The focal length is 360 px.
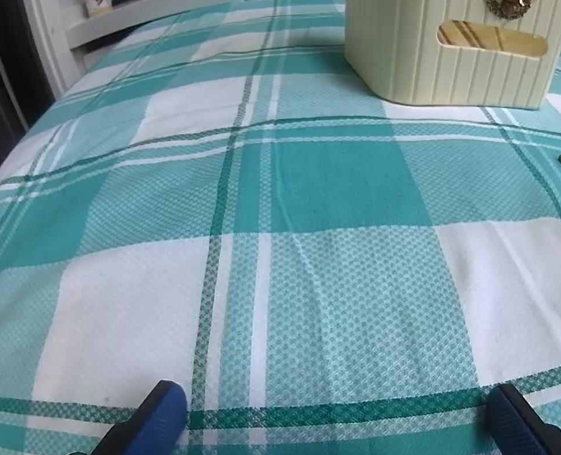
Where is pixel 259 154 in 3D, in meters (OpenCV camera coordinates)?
(-0.012, -0.041, 0.195)

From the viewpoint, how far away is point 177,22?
0.524 m

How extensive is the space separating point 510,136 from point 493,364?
167 millimetres

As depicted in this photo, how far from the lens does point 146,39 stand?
477 millimetres

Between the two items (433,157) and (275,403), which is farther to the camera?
(433,157)

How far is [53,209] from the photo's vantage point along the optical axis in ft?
0.634

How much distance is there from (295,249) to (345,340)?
45 mm

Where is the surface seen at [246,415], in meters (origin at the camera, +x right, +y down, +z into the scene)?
(-0.012, 0.057, 0.099)

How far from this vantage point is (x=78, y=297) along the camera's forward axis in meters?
0.142

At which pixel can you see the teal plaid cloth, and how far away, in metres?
(338, 205), 0.159 metres

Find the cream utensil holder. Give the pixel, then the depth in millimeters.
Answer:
(454,21), 178 millimeters

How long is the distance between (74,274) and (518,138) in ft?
0.891

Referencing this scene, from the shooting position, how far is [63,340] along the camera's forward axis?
127 mm

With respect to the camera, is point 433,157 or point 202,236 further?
point 433,157

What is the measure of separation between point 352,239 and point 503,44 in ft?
0.610

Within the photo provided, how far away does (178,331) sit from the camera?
124mm

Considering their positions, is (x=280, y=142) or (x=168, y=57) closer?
(x=280, y=142)

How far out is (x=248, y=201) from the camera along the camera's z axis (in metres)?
0.168

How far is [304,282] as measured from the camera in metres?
0.132
